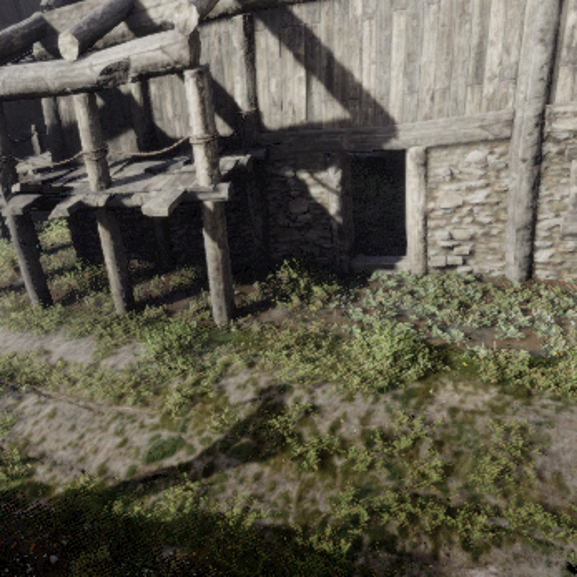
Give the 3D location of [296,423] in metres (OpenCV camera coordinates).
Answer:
(0.10, 2.03, 7.85)

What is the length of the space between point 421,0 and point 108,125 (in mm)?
6507

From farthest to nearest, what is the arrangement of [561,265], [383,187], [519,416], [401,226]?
[383,187], [401,226], [561,265], [519,416]

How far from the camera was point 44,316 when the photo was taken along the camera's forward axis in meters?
11.4

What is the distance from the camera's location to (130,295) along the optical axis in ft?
36.5

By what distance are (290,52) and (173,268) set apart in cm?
525

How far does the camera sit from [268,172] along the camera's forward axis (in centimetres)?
1158

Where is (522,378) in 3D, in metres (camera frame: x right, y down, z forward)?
(3.36, 1.40, 8.46)

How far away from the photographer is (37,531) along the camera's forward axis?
6.47 m

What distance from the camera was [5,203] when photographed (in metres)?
10.8

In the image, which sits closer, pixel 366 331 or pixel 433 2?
pixel 366 331

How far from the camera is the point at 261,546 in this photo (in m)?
5.98

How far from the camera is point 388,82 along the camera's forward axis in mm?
10398

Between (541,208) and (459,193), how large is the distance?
53.1 inches

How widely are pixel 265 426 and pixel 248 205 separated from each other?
18.6 feet

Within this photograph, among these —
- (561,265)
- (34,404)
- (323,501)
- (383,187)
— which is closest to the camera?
(323,501)

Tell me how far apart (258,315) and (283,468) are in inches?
166

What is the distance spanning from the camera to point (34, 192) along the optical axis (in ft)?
32.4

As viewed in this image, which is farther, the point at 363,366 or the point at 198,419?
the point at 363,366

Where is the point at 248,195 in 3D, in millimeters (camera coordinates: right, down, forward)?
(-932, -1910, 11811)

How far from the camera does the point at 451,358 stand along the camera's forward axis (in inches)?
356

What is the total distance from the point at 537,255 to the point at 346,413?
520cm

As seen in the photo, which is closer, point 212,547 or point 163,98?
point 212,547
